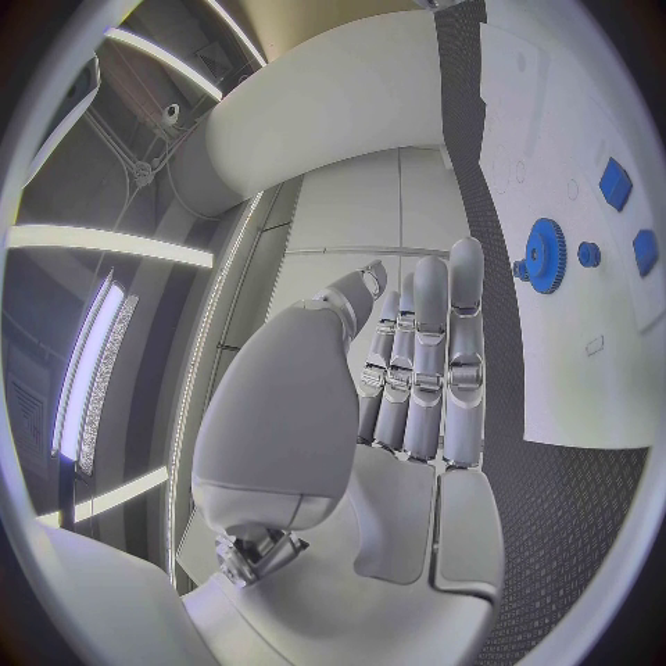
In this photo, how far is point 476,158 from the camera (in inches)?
9.61

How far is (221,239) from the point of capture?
1525 millimetres

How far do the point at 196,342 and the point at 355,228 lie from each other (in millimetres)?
1421

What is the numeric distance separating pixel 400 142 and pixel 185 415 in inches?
87.54

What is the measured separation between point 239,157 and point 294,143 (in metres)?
0.45

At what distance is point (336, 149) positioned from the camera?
985 millimetres

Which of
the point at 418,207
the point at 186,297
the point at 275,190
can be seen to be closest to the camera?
the point at 418,207

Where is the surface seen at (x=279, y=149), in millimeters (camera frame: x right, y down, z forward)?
(-381, -995, 1000)

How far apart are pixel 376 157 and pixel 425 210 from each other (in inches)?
23.36

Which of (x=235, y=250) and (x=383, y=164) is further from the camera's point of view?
(x=235, y=250)

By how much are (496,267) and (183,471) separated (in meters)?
2.16

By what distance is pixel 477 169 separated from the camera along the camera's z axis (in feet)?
0.82

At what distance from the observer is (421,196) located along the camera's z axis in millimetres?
1027

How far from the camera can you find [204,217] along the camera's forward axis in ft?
4.95

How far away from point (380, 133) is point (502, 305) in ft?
3.63

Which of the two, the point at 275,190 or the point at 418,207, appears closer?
the point at 418,207

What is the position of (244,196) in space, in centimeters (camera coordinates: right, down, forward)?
(-78.9, -95.5, 135.1)

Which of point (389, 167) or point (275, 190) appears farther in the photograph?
point (275, 190)

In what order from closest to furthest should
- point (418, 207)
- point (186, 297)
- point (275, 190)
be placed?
point (418, 207) → point (186, 297) → point (275, 190)

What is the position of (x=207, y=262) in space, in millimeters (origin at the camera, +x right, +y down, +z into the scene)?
(-1023, -457, 1255)

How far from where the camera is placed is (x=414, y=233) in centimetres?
101.0

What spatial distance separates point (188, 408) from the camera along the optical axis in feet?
4.16

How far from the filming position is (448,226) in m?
0.93
